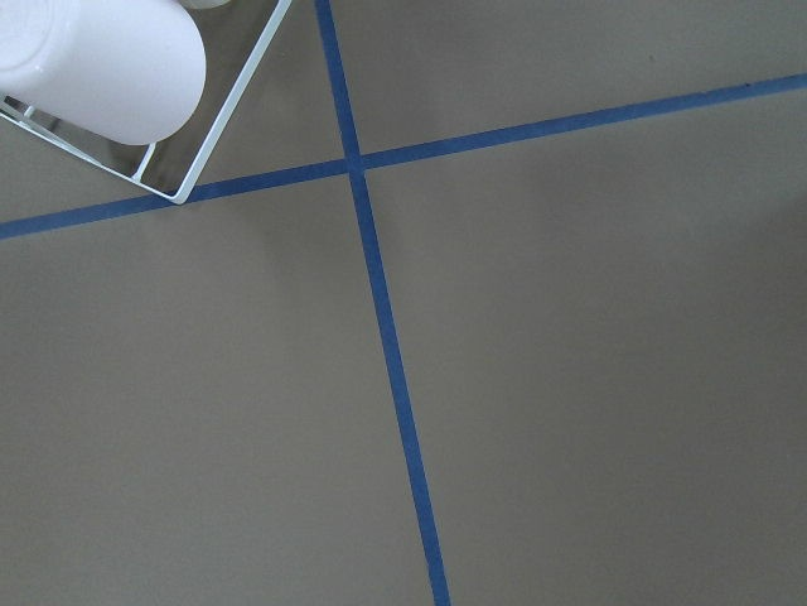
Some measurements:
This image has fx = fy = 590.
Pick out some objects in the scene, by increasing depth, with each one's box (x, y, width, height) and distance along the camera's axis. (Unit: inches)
white cup: [0, 0, 206, 145], 9.6 in
white wire rack: [0, 0, 293, 205], 14.5 in

